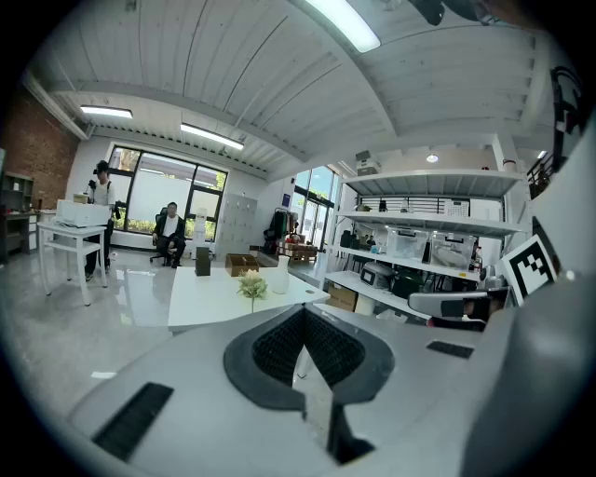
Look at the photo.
closer one (the spot at pixel (173, 252), the spot at pixel (251, 168)) ... the spot at pixel (173, 252)
measured depth of the spot at pixel (382, 133) ... 1.7 m
the spot at pixel (396, 317) range from camera ... 1.2 m
camera depth of the spot at pixel (377, 189) ... 1.7 m
distance from camera to the spot at pixel (277, 233) ... 4.2 m
depth to the spot at pixel (302, 131) ... 2.1 m
the spot at pixel (396, 317) distance from the spot at pixel (382, 133) ... 2.5 m
